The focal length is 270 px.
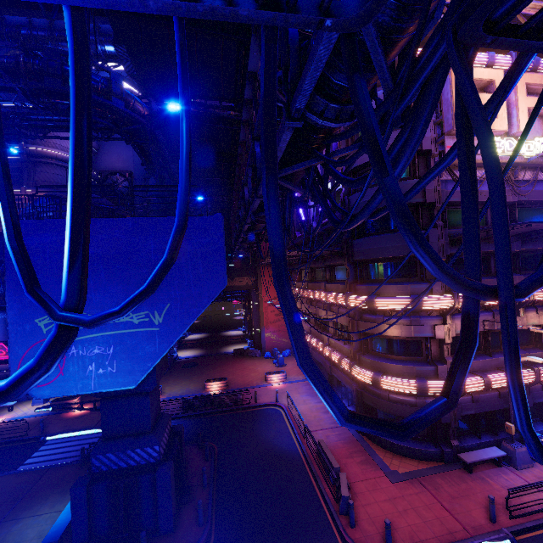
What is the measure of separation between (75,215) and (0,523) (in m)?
20.8

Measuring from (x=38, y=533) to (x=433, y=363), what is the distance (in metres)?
21.3

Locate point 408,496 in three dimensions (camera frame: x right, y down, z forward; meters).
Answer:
(6.62, 10.88, 13.12)

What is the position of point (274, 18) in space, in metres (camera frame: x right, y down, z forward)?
(0.02, -1.31, 1.41)

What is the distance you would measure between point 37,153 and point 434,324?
135 feet

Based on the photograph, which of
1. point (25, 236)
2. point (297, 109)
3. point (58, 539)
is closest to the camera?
point (297, 109)

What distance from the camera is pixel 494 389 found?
1591cm

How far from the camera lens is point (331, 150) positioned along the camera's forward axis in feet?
66.4

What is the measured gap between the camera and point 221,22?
8.39 metres

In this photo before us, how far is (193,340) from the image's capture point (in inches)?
1964

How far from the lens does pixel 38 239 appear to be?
930cm

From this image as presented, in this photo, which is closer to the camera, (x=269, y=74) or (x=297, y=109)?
(x=269, y=74)

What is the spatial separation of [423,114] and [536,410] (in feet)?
76.5

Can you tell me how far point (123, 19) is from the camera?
321 inches

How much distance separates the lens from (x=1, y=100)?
599 inches

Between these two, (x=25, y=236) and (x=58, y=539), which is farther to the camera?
(x=58, y=539)

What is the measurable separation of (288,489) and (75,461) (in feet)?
44.9

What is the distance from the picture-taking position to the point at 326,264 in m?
23.2

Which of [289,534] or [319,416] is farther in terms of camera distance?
[319,416]

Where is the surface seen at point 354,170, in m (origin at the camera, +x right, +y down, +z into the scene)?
(5.51, -6.70, 18.09)

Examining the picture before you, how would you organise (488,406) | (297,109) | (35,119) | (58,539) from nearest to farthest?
(297,109) < (58,539) < (488,406) < (35,119)

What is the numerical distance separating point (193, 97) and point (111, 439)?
1583 centimetres

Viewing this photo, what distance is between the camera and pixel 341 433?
18.5 metres
